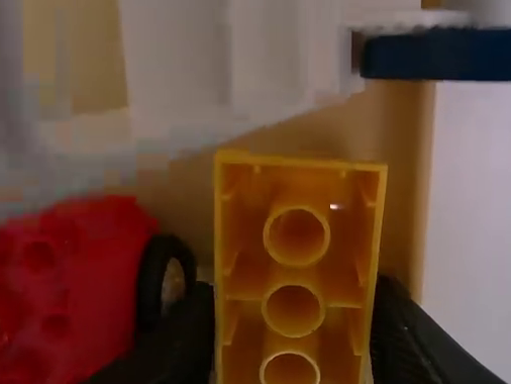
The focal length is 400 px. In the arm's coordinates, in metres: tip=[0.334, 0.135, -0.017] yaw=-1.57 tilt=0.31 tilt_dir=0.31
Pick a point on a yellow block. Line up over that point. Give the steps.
Yellow block: pixel (297, 260)
Where the gripper would land: (292, 300)
Error right in the image ≈ 0.002 m
Error up in the image ≈ 0.017 m
Image right, in the arm's axes = (cos(yaw), sin(yaw)) = (cos(-1.57), sin(-1.57)) = (0.001, -1.000)
Image up, in the arm's axes = (-sin(yaw), cos(yaw)) = (1.000, 0.001)
Move = error right × image right + error up × image up = 0.002 × (0.001, -1.000) + 0.017 × (1.000, 0.001) = (0.017, -0.002) m
Target = tip + move = (0.334, 0.135) + (0.017, -0.002) = (0.351, 0.133) m
Length of the move = √(0.017² + (-0.002)²) = 0.017 m
Already lined up (within 0.02 m)? 0.017 < 0.02, so yes
